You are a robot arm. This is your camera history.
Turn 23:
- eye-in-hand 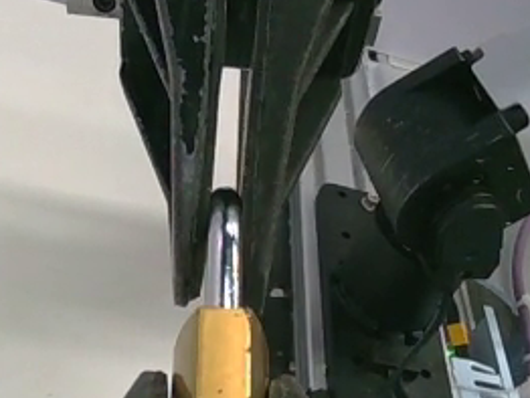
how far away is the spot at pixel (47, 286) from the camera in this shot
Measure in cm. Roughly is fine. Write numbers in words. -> forty-one centimetres
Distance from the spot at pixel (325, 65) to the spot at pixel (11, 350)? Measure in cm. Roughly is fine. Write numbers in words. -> twenty-five centimetres
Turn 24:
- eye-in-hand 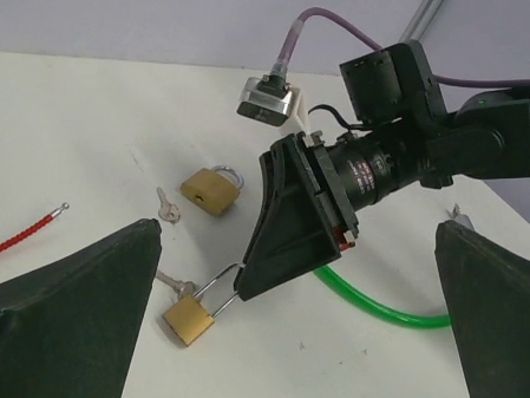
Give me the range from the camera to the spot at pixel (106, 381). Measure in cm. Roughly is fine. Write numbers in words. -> twelve centimetres
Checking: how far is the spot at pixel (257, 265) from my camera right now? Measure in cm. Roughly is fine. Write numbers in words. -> thirty-five centimetres
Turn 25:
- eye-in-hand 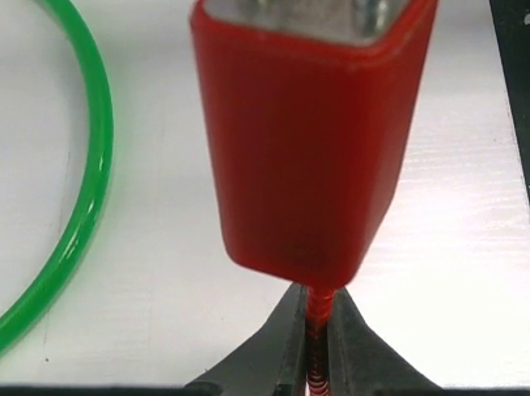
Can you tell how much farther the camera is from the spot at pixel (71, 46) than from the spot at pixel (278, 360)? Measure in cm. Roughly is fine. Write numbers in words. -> twenty-two centimetres
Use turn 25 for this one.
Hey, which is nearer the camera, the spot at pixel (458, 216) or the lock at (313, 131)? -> the lock at (313, 131)
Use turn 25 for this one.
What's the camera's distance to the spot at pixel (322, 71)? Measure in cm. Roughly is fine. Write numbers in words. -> six centimetres
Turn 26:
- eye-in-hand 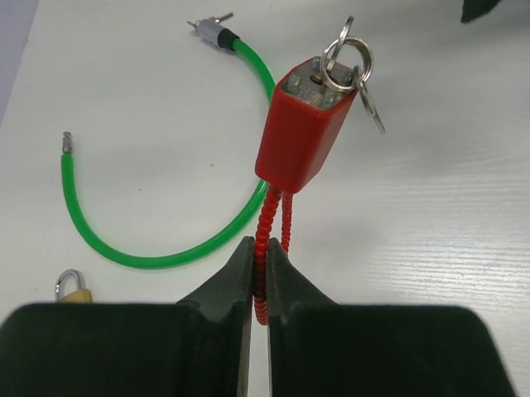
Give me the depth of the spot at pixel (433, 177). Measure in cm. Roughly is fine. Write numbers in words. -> twenty-six centimetres
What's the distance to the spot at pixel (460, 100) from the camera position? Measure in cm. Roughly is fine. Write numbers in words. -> twenty-seven centimetres
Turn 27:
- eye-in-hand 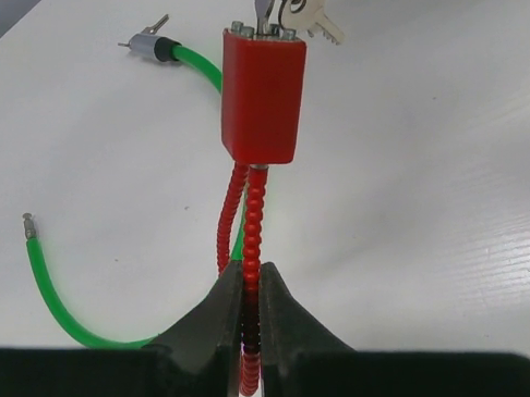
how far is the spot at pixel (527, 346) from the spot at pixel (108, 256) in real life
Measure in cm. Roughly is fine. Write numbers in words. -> thirty-four centimetres
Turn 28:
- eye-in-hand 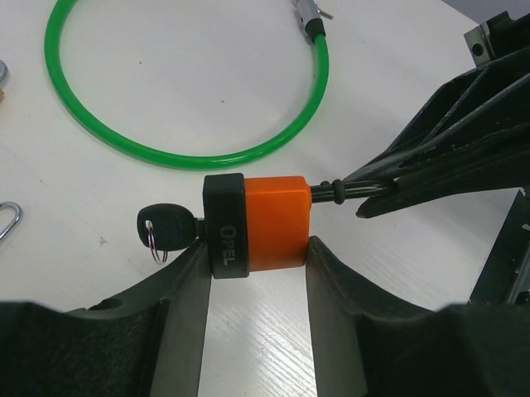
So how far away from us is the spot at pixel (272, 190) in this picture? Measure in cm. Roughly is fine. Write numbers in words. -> twelve centimetres
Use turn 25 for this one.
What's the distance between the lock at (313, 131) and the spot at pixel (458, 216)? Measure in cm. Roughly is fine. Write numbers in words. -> twenty centimetres
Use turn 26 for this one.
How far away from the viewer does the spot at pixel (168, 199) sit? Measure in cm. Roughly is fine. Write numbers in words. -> thirty-five centimetres
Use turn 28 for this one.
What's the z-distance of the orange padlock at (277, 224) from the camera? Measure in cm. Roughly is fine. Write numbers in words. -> thirteen centimetres
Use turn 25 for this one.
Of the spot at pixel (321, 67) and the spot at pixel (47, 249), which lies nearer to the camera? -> the spot at pixel (321, 67)
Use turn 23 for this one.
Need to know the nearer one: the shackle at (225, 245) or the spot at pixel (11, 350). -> the shackle at (225, 245)
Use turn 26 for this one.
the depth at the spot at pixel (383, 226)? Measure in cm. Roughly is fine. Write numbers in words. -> twenty-six centimetres
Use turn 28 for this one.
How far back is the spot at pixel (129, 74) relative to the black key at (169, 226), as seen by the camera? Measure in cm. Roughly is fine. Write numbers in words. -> nineteen centimetres
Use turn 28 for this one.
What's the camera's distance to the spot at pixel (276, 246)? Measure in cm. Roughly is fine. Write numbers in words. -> thirteen centimetres
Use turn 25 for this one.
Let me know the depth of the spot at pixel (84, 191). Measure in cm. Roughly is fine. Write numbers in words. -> twenty-six centimetres
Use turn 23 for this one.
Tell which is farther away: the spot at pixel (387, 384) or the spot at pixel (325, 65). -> the spot at pixel (387, 384)
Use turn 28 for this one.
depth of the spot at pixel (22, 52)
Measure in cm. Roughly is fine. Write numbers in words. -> thirty-one centimetres
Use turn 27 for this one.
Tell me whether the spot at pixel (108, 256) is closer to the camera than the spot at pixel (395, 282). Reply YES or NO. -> NO
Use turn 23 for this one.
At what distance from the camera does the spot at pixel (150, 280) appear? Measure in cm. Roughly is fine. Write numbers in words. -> forty-four centimetres
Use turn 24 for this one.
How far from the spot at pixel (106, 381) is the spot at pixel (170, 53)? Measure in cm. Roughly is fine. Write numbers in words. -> fifty-eight centimetres
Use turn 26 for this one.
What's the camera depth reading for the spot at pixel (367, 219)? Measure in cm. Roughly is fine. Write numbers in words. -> twenty-seven centimetres
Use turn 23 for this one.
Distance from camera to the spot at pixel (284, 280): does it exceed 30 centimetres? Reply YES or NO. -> YES
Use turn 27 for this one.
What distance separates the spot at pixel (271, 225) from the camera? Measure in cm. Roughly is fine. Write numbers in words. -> thirty-one centimetres
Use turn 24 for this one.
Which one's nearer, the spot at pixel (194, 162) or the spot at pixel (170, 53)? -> the spot at pixel (194, 162)
